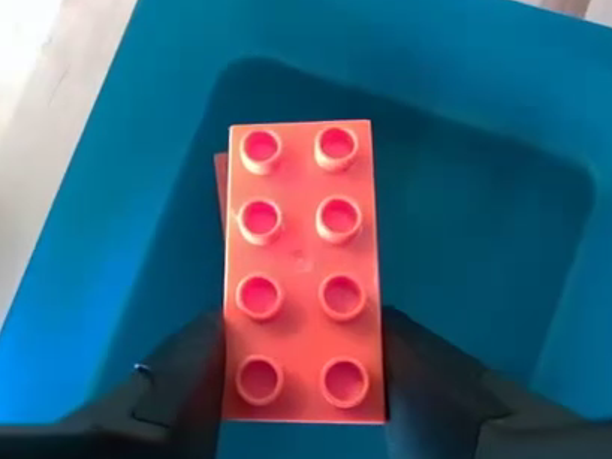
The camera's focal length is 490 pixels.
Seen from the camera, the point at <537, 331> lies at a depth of 20.0 cm.
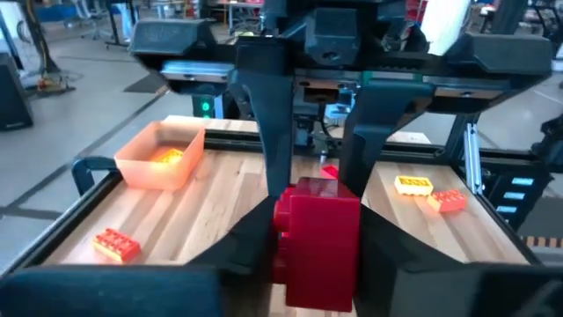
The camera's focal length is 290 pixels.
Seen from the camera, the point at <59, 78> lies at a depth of 369.4 cm.
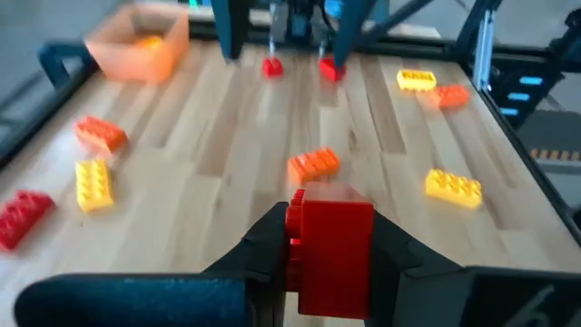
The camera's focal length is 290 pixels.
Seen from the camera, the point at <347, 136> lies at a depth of 45.8 cm.
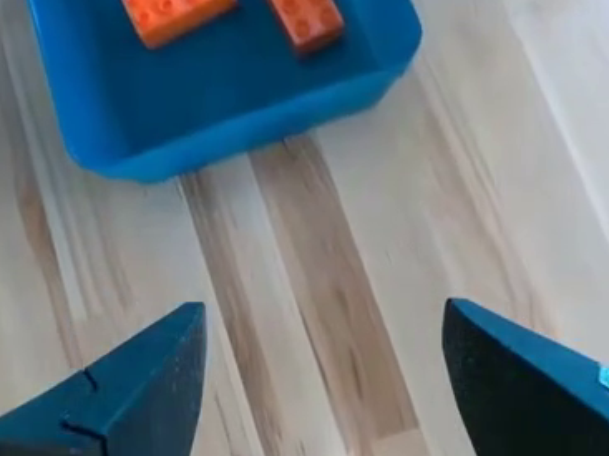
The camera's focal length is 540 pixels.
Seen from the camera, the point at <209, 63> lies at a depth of 33.8 cm.
